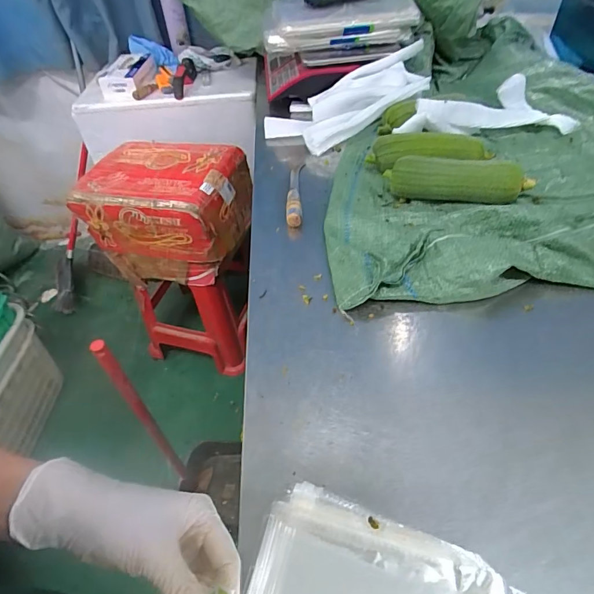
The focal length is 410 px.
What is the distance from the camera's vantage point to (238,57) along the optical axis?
1339mm

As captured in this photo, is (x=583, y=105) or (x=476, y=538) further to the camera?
(x=583, y=105)

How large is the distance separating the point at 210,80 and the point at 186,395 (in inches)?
39.87

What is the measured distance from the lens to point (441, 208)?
0.66 meters

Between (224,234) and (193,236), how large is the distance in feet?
0.30

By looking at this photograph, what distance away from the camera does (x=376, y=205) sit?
2.218 feet

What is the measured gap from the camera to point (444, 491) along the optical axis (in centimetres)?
38.2

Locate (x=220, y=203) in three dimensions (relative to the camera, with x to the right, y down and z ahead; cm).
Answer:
(-19.9, -24.3, 107.7)

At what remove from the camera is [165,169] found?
1.12 m

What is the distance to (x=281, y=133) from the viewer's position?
2.891 feet

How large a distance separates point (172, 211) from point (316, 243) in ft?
1.71

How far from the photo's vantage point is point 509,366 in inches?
18.78

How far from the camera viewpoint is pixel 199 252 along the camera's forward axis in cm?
108.1

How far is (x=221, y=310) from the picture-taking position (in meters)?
1.28

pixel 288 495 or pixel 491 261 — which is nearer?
pixel 288 495

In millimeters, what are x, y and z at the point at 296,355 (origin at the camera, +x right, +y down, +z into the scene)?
(-1, 71, 497)

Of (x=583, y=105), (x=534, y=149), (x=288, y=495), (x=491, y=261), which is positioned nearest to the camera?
(x=288, y=495)

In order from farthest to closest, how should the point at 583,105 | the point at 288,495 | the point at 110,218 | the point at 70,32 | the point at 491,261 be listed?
the point at 70,32 > the point at 110,218 > the point at 583,105 > the point at 491,261 > the point at 288,495

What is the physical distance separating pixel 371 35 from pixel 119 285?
1.35 meters

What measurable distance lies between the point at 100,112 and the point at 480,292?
1238 millimetres

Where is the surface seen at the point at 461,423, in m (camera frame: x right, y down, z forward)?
(0.171, 0.131, 0.430)

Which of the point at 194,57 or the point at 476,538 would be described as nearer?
the point at 476,538

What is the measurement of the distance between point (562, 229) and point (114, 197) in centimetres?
96.0
